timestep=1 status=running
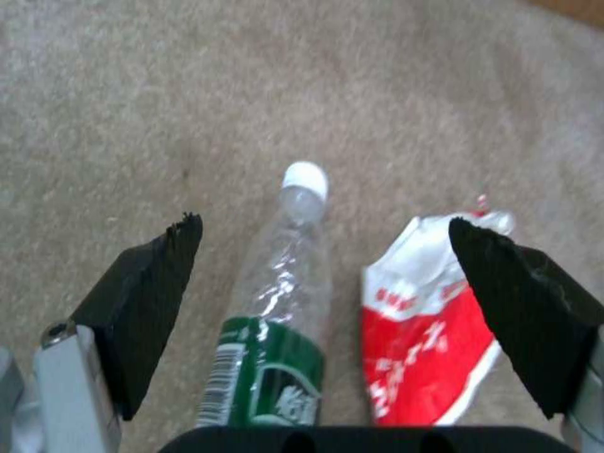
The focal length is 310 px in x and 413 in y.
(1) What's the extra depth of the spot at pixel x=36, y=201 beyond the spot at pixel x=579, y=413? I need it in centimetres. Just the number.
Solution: 11.5
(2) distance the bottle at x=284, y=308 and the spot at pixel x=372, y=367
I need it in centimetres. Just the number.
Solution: 6.7
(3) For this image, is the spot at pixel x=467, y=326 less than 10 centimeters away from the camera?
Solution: Nope
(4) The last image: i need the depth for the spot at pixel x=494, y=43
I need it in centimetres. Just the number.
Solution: 39.4
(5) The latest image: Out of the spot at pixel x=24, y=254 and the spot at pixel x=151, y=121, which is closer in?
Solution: spot at pixel x=24, y=254
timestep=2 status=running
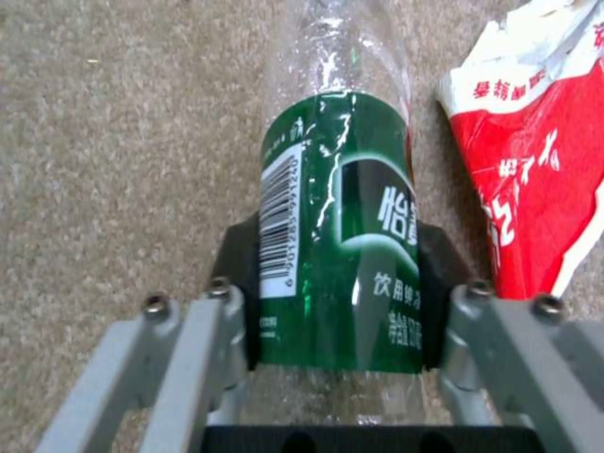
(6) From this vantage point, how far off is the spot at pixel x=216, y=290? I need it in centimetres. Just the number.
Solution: 8.4
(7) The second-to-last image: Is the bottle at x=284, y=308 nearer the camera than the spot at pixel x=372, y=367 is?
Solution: Yep
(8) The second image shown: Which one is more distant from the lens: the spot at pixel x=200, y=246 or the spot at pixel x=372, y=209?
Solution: spot at pixel x=200, y=246
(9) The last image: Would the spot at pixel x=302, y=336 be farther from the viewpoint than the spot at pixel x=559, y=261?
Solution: Nope
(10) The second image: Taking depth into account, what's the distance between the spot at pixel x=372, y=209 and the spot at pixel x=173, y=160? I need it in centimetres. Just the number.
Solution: 9.1
